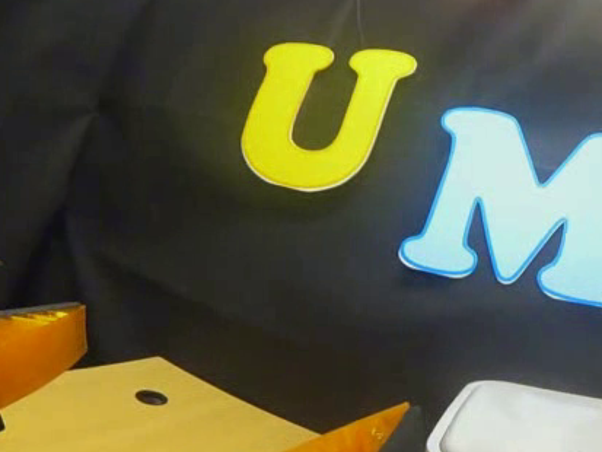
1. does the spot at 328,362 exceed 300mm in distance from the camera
Yep
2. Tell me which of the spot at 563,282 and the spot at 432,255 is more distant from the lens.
spot at 432,255
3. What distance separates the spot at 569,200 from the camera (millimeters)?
571
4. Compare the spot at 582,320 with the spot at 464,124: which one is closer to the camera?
spot at 582,320
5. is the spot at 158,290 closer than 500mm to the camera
Nope
